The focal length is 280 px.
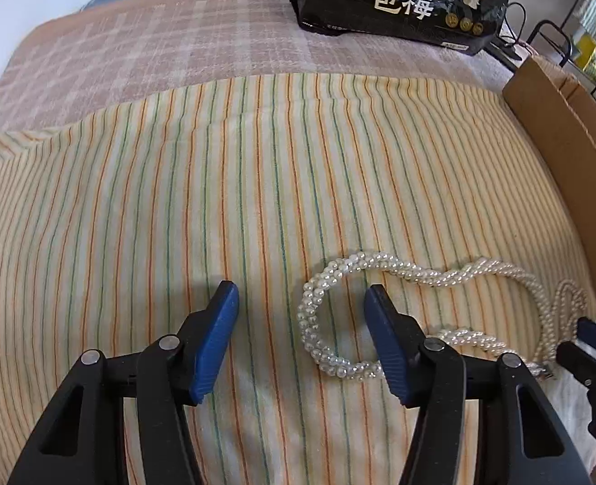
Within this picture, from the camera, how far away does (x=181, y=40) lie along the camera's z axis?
0.181m

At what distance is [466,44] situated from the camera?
21.7 centimetres

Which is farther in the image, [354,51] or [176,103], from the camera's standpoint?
[354,51]

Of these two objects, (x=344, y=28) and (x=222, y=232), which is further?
(x=344, y=28)

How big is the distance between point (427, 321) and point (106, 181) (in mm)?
181

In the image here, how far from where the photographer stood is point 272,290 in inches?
4.66

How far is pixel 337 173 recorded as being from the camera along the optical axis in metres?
0.143

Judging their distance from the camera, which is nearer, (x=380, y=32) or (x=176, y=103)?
(x=176, y=103)

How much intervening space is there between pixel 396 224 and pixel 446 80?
0.171 meters

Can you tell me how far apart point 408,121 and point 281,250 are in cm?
12.3

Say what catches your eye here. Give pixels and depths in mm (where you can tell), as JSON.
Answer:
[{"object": "striped cloth", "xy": [161, 204], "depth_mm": 125}, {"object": "twisted pearl necklace", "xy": [310, 305]}, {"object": "checked blanket", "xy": [139, 45], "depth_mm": 175}, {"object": "metal rack", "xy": [568, 44]}]

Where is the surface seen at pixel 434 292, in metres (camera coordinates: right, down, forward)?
(0.067, 0.026, 0.126)

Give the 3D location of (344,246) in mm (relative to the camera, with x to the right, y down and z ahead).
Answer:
(22, 2, 129)

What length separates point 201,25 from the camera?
0.192 metres

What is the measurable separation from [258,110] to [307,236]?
0.084m

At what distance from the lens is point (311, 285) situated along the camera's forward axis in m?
0.119

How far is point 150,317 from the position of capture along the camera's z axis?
0.107m

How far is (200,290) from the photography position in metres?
0.114
